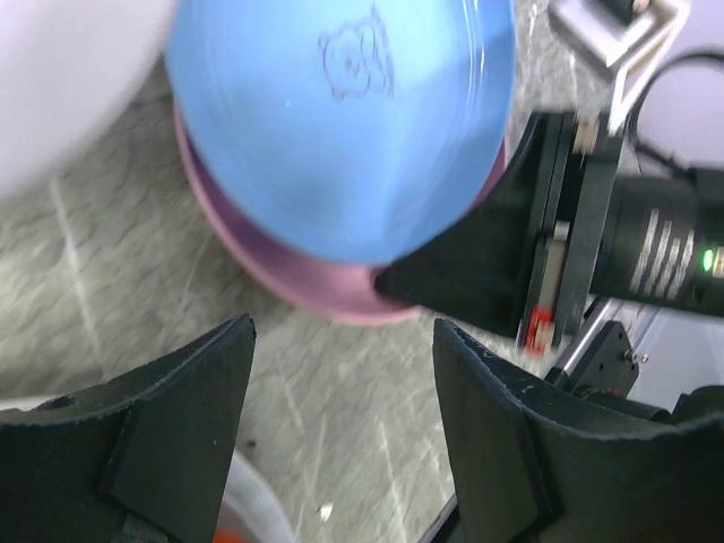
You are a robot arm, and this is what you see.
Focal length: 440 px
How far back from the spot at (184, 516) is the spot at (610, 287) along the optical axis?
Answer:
From the viewpoint, the spot at (610, 287) is farther than the spot at (184, 516) by approximately 3.3in.
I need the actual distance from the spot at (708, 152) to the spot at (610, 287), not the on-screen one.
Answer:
The vector from the spot at (708, 152) to the spot at (610, 287) has a length of 15.0in.
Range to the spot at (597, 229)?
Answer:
From the lens, the spot at (597, 229) is about 6.4in away.
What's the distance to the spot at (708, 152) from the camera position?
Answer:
The camera's distance to the spot at (708, 152) comes out to 17.2in.
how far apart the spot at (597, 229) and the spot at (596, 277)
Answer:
Measured in 3D, the distance from the spot at (597, 229) to the spot at (596, 277) is 0.9in.
